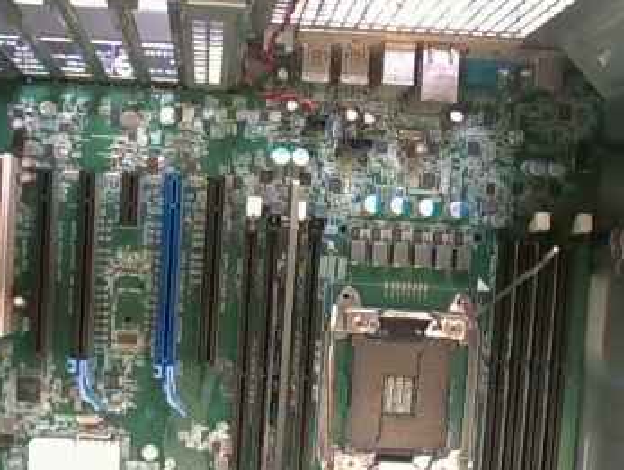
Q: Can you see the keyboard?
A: No
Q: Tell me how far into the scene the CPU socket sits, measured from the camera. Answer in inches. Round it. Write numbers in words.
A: Fourteen inches
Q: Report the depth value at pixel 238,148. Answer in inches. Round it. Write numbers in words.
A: Fourteen inches
